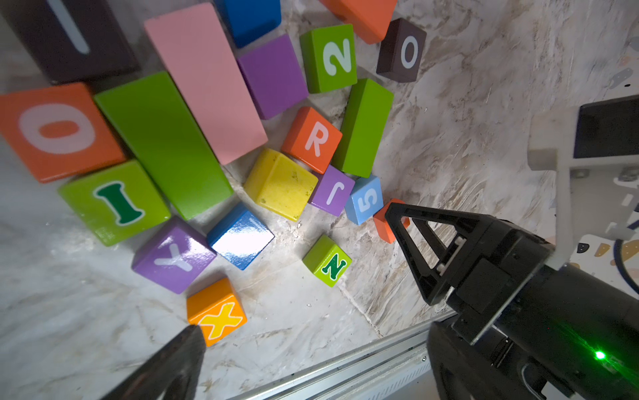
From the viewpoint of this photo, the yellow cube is 12.3 cm away.
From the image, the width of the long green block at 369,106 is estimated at 3.2 cm.
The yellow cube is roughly 3.7 cm across.
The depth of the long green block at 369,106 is 15.5 cm.
